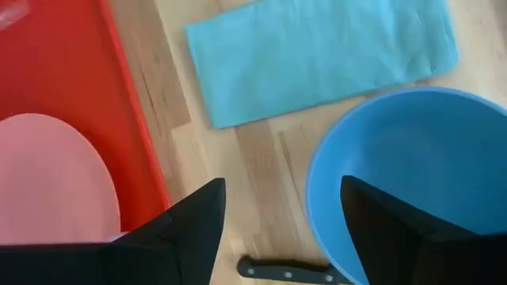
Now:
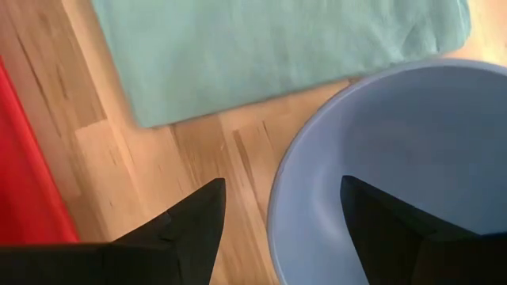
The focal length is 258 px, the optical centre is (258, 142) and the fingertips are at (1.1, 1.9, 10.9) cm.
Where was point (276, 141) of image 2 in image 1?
[309, 140]
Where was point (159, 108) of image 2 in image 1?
[227, 114]
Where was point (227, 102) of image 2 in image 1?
[275, 111]
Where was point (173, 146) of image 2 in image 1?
[236, 142]
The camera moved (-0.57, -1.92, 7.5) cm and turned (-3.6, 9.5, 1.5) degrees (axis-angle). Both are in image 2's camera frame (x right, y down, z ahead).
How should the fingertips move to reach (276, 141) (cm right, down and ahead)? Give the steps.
In image 1: (309, 140)
Lens distortion: small
Corrected for the turn = (309, 140) rotated by (3.6, -9.5, -1.5) degrees = (265, 123)
Disparity in y = 123 - 141 = -18 px
Pixels from centre = 123 - 142 = -19 px
Depth = (focal length × move down - pixels from centre × move ahead) / disparity = (258 × (-1.92) - (-19) × 7.5) / (-18) = (-495.36 - (-142.5)) / (-18) = -352.86 / (-18) = 19.6 cm
Right of the camera = (x - centre x) × depth / focal length = (276 - 258) × 19.6 / 258 = 1.4 cm
Down from the camera = (y - centre y) × depth / focal length = (141 - 142) × 19.6 / 258 = -0.1 cm
From the fingertips = (right, down, depth) - fingertips = (1.4, -0.1, 19.6) - (1.1, 1.9, 10.9) = (0.3, -2.0, 8.7) cm
If I closed now, would that point be between the fingertips? no
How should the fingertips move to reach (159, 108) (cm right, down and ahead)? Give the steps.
In image 1: (227, 114)
Lens distortion: small
Corrected for the turn = (227, 114) rotated by (3.6, -9.5, -1.5) degrees = (181, 98)
Disparity in x = 181 - 159 = 22 px
Pixels from centre = 181 - 258 = -77 px
Depth = (focal length × move right - pixels from centre × move ahead) / disparity = (258 × (-0.57) - (-77) × 7.5) / 22 = (-147.06 - (-577.5)) / 22 = 430.44 / 22 = 19.6 cm
Right of the camera = (x - centre x) × depth / focal length = (159 - 258) × 19.6 / 258 = -7.5 cm
Down from the camera = (y - centre y) × depth / focal length = (108 - 142) × 19.6 / 258 = -2.6 cm
From the fingertips = (right, down, depth) - fingertips = (-7.5, -2.6, 19.6) - (1.1, 1.9, 10.9) = (-8.6, -4.5, 8.7) cm
If I closed now, would that point be between the fingertips? no
